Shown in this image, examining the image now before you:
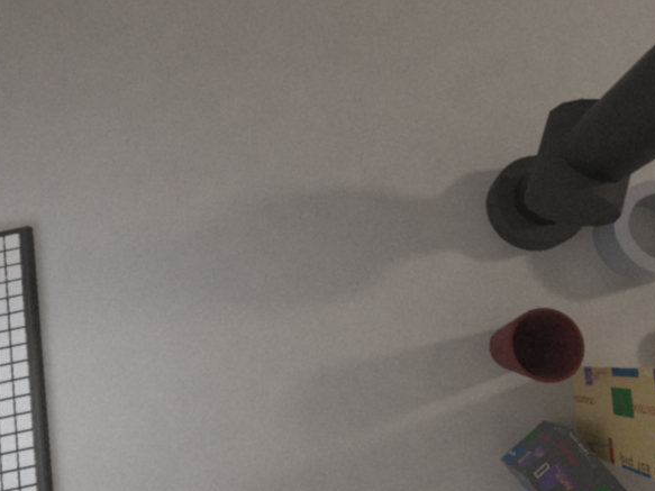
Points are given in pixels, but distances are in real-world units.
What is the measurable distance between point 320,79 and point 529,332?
0.398 m

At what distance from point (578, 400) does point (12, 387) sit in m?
0.623

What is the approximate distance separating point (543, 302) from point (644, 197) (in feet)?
0.521

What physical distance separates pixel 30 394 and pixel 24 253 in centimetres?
16.5

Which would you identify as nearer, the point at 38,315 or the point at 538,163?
the point at 538,163

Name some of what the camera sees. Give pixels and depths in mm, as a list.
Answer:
- cup [539, 345]: 536 mm
- box [636, 419]: 428 mm

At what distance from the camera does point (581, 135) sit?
1.322 ft

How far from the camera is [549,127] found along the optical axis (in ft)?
1.534

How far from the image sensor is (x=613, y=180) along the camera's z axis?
0.418m

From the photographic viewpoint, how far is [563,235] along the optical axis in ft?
1.813

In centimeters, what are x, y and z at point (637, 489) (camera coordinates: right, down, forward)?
(32.6, 25.7, 52.4)

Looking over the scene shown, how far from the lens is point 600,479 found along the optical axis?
18.16 inches

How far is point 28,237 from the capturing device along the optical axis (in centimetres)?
60.2

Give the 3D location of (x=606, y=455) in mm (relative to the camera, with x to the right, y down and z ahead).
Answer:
(267, 202, 478)

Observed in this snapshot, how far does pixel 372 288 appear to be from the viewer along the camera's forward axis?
1.914ft

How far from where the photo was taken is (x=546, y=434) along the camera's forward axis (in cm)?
50.4
